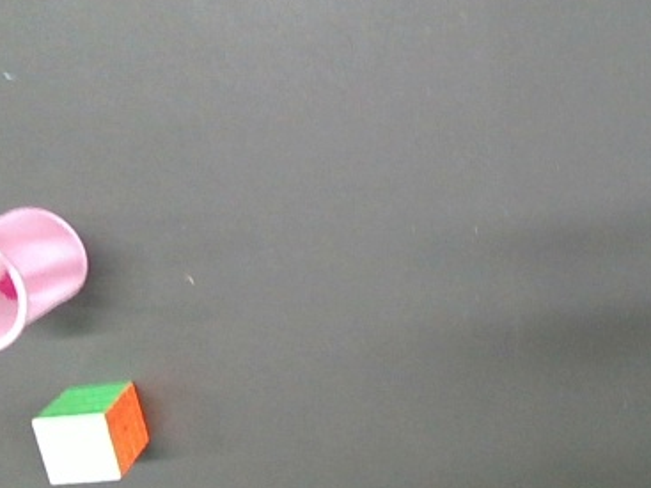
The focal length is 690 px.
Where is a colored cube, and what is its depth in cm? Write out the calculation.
Position in the image: (89, 432)
Endpoints: (79, 387), (103, 480)
Apparent size = √((103 − 79)² + (480 − 387)²) = 96 px
Physical size ≈ 8.3 cm
Depth = focal length × physical size ÷ apparent size = 690 × 8.3 ÷ 96 = 59.7 cm
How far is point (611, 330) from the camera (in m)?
0.579
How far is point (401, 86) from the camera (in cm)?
52.0
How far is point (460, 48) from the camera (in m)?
0.511
